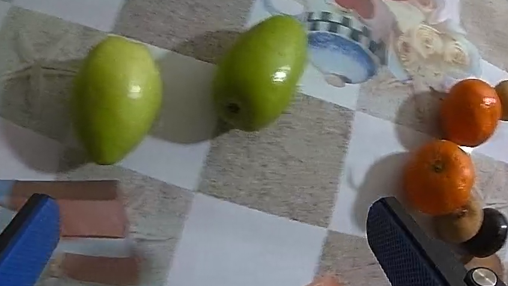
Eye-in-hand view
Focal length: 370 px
- If the orange at column 469, row 114 were shoved sideways into the green fruit at column 256, row 79, which side of the orange at column 469, row 114 would take the hit, left or right, as the camera sees it?
- left
- From the viewpoint of someone facing the lens, which side is the orange at column 469, row 114 on when compared to the green fruit at column 256, row 79, right or left?
- left
